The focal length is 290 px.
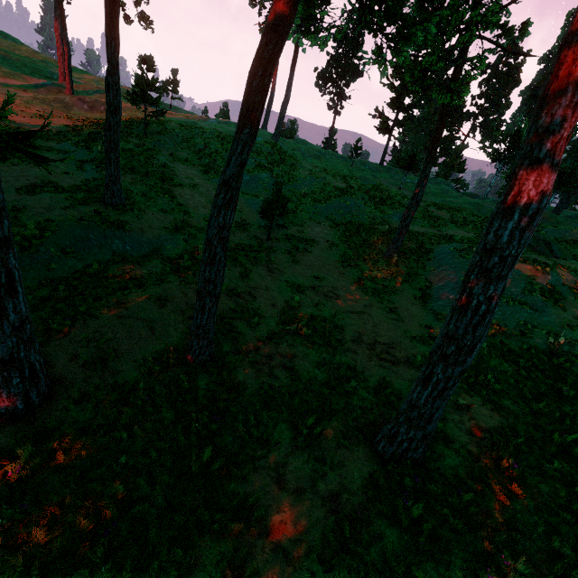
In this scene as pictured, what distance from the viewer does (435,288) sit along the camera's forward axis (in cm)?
1566

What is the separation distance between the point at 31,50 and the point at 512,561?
7595cm

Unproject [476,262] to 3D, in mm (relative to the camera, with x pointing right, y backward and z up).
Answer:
(3288, -5070, 467)

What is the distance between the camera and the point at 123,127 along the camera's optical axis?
28.1 meters

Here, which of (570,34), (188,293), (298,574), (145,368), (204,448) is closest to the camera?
(570,34)

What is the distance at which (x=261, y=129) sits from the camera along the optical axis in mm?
44062

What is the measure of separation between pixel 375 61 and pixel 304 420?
9.08m

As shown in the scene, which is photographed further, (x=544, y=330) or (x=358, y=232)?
(x=358, y=232)

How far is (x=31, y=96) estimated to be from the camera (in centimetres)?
2878

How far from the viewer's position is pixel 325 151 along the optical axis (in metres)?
41.5

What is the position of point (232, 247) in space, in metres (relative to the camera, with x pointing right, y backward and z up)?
(-3.05, -15.60, 2.22)

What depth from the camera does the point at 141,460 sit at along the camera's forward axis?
5.82 meters

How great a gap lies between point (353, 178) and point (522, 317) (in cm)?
2750

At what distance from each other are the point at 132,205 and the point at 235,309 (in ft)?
28.8

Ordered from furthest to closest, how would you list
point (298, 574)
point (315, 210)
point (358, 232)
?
point (315, 210) → point (358, 232) → point (298, 574)

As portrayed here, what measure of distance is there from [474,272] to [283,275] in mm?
9973

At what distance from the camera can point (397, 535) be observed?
5.49 meters

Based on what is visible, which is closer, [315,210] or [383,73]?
[383,73]

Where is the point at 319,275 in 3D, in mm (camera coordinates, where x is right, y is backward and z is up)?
(1610, -15375, 745)

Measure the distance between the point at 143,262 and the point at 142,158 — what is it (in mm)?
13058

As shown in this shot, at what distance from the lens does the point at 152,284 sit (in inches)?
426

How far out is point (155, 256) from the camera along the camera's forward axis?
41.9ft

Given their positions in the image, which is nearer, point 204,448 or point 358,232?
point 204,448
